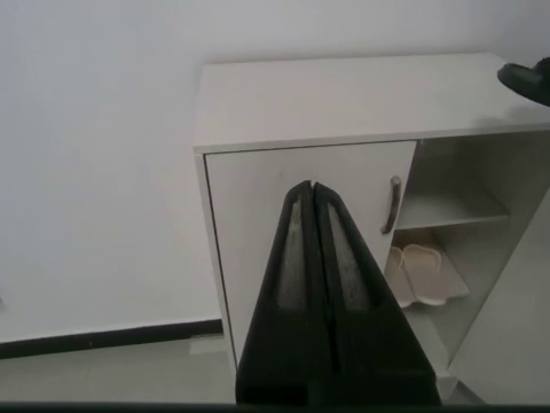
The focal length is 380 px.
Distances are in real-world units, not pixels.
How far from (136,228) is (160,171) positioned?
0.148 meters

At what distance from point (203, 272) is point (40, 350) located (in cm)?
48.1

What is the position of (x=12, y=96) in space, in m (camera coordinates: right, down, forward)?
(-0.396, -0.165, 0.572)

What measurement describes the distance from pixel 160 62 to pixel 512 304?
676 mm

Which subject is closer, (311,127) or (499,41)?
(311,127)

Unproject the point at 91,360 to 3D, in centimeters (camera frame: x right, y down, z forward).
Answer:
(-46.2, 38.7, 94.4)

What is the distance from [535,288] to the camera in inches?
22.15

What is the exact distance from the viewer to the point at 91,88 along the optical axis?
0.578 metres

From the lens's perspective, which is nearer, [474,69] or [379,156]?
[379,156]

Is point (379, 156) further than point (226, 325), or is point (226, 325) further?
point (226, 325)

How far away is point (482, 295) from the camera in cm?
67.0

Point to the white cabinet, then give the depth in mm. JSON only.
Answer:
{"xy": [296, 103], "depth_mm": 438}

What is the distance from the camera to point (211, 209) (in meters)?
0.395

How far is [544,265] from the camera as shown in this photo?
21.20 inches

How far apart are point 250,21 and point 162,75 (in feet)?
0.511

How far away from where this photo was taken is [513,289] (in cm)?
59.4

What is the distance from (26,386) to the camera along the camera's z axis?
2.964 feet

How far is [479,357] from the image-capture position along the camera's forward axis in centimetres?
70.7
